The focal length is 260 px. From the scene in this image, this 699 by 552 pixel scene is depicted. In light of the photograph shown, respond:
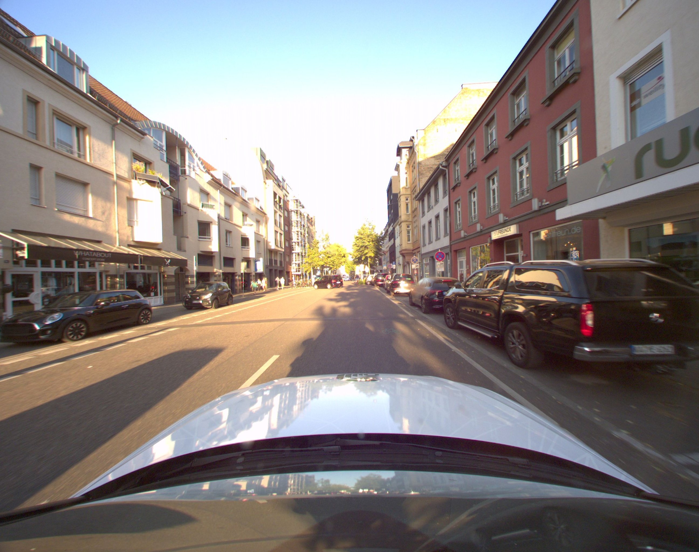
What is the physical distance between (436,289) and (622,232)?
524 cm

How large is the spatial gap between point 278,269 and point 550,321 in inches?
1641

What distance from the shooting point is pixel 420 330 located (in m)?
7.15

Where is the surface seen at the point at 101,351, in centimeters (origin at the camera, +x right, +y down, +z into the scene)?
(-603, 181, 624)

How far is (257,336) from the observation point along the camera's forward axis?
6701mm

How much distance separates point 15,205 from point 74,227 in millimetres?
2111

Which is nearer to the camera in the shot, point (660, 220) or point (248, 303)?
point (660, 220)

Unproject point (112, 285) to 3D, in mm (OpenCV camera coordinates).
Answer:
(-12807, 594, 13839)

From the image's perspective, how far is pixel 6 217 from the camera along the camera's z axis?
9752mm

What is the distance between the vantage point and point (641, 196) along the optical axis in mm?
5091

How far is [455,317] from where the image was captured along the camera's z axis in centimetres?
722

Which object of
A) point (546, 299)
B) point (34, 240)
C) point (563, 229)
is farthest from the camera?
point (34, 240)

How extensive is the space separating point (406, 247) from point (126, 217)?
2684 centimetres

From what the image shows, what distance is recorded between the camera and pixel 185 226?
20.1 meters

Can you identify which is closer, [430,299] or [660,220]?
[660,220]

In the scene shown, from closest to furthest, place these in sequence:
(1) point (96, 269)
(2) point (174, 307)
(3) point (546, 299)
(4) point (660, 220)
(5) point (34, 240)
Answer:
(3) point (546, 299) < (4) point (660, 220) < (5) point (34, 240) < (1) point (96, 269) < (2) point (174, 307)

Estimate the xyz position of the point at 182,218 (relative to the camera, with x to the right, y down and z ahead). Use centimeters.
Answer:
(-1330, -425, 2026)

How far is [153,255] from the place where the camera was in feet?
56.1

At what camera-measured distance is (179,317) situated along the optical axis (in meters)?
11.9

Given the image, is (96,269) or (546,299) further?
(96,269)

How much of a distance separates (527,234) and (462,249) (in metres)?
7.44

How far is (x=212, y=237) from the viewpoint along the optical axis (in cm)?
2236

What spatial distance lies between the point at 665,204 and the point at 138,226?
2183 centimetres
